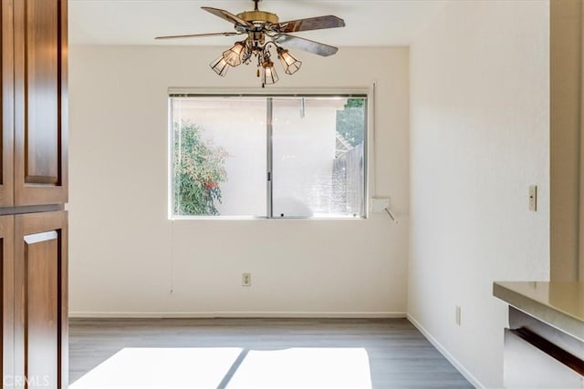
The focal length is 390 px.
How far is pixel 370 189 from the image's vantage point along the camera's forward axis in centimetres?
366

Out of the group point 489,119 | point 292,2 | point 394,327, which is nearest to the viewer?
point 489,119

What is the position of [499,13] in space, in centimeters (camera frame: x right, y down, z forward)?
(110, -97, 208)

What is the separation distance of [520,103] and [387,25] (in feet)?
5.29

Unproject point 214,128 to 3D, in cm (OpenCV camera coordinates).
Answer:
(-73, -62, 371)

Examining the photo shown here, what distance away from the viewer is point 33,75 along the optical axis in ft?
3.69

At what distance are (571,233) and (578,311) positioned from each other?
0.89 m

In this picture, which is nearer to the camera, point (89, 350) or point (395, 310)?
point (89, 350)

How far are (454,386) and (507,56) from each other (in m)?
1.91

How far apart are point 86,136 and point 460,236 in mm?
3281

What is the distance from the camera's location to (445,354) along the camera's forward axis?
9.04 ft

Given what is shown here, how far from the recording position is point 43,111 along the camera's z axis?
1182mm

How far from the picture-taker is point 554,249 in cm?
161

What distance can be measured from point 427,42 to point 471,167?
1.30 meters

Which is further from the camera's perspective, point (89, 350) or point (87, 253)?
point (87, 253)

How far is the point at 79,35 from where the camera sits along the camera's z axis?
3.36 meters

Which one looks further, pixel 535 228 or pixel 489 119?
pixel 489 119

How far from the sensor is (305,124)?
12.2 ft

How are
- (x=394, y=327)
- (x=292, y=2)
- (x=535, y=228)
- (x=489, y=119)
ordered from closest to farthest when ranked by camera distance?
1. (x=535, y=228)
2. (x=489, y=119)
3. (x=292, y=2)
4. (x=394, y=327)

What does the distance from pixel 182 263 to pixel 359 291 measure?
1679 millimetres

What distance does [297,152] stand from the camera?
12.2ft

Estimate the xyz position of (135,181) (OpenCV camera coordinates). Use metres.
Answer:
(-1.45, -0.12, 3.63)

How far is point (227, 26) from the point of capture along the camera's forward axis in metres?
3.23
